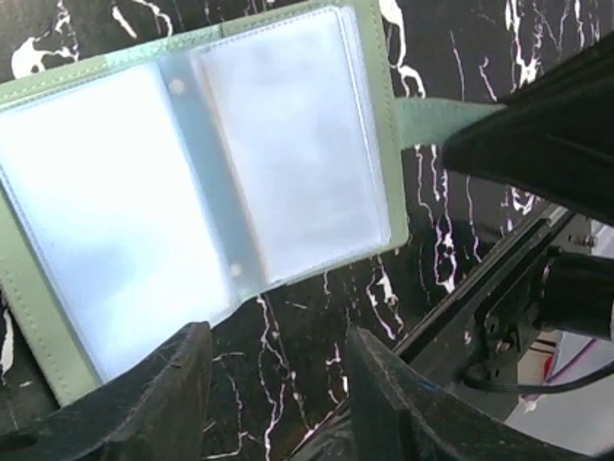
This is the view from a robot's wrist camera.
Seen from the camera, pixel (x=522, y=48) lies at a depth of 40 centimetres.
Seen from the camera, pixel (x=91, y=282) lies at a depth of 18 centimetres.
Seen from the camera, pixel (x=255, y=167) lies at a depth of 22 centimetres.
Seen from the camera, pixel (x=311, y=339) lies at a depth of 27 centimetres.
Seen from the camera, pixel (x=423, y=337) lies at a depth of 35 centimetres.
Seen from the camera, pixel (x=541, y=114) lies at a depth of 20 centimetres.
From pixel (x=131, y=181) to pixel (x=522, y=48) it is 31 centimetres.
